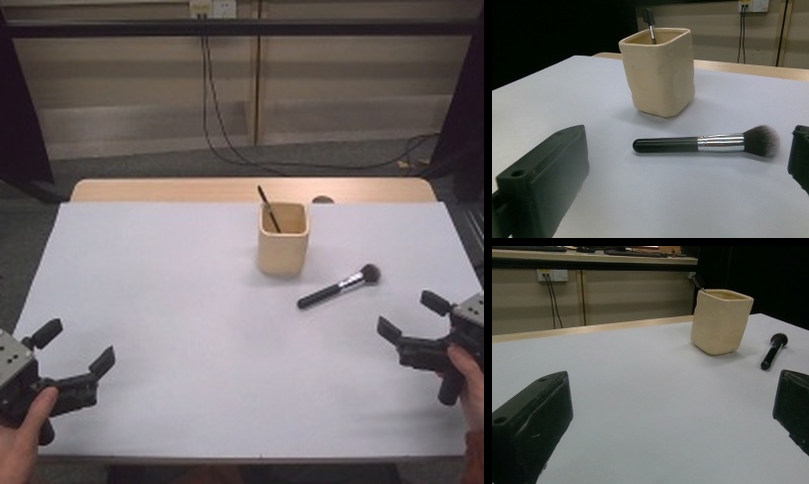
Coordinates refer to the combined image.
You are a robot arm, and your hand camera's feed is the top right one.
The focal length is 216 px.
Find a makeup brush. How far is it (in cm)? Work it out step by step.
Position in the image: (707, 144)
Edge pixels: (634, 141), (776, 141)
Span in pixels = 776 - 634 = 142 px
Actual span ≈ 15.8 cm
Distance from the camera = focal length * actual span / span in pixels = 216 * 15.8 / 142 = 24.0 cm
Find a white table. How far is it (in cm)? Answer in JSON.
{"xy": [737, 208], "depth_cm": 18.7}
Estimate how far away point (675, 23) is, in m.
1.585
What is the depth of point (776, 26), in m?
1.281
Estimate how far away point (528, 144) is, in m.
0.307
